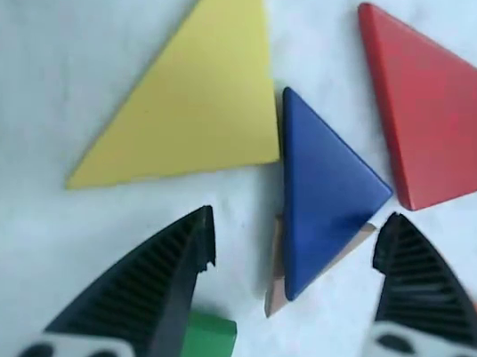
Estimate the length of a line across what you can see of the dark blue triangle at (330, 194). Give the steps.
Actual size ~ 3.4 cm
Endpoints: (283, 194), (392, 195)
Size in pixels = sqrt((392 - 283)**2 + (195 - 194)**2) = 109 px
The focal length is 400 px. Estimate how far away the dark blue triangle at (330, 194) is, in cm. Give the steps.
Depth = focal length * actual size / size in pixels = 400 * 3.4 / 109 = 12.5 cm
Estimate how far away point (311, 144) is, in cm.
12.5
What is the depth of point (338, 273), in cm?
14.6
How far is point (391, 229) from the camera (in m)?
0.114
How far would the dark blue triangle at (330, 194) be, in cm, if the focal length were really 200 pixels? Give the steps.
Depth = focal length * actual size / size in pixels = 200 * 3.4 / 109 = 6.2 cm
